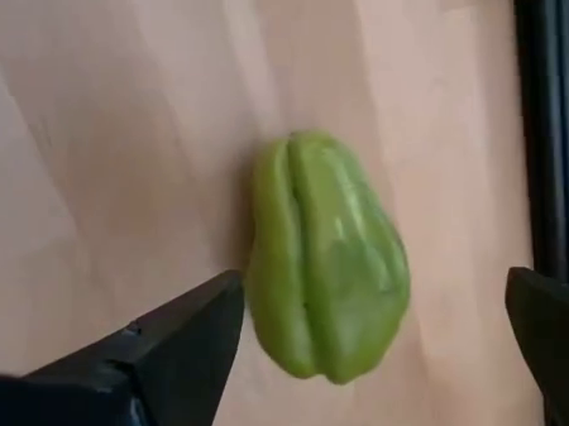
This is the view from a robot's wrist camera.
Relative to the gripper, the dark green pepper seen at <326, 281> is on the left.
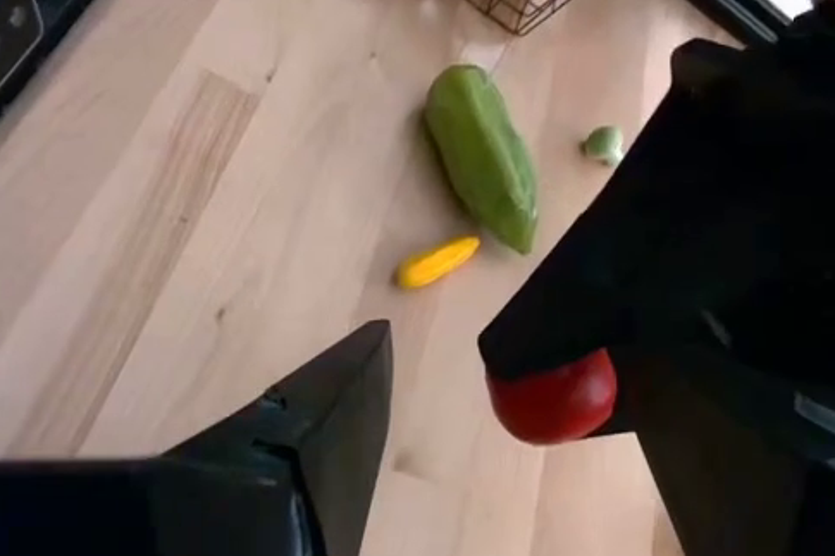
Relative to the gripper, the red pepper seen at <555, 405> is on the right.
